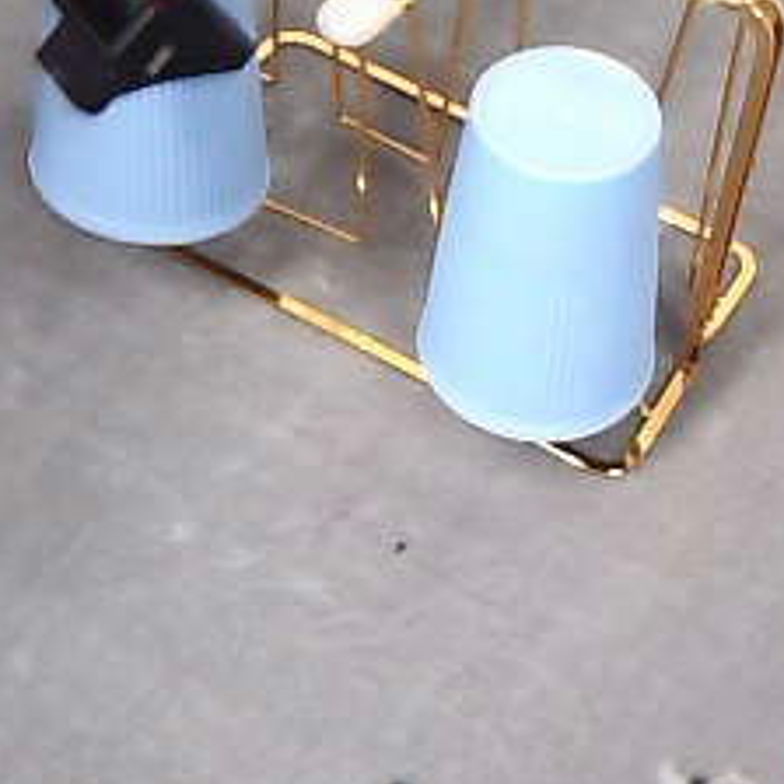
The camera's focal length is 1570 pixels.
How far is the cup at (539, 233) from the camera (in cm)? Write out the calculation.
True size ≈ 12.5 cm
Edges: (531, 439), (548, 47)
Size in the image = √((548 - 531)² + (439 - 47)²) = 392 px
Depth = focal length · true size / size in the image = 1570 · 12.5 / 392 = 50.1 cm
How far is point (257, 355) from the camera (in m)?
0.574
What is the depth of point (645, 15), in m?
0.695
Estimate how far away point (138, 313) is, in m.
0.578
